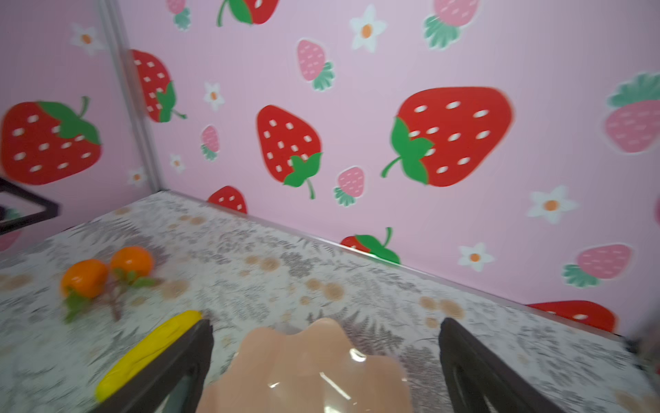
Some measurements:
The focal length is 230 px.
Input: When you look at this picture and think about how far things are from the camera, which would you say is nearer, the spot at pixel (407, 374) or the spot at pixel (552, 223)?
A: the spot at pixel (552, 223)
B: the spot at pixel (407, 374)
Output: B
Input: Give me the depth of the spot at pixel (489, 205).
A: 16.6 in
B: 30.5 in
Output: A
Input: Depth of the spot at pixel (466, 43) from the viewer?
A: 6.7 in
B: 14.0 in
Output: B
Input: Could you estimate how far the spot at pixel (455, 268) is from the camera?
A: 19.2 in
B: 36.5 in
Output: A
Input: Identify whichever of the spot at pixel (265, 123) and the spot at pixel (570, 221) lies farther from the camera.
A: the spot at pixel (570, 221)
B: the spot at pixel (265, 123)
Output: B
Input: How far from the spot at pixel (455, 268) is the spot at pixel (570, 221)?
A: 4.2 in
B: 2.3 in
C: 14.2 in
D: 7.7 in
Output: D
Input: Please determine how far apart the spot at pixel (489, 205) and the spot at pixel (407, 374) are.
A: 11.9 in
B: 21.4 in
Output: A
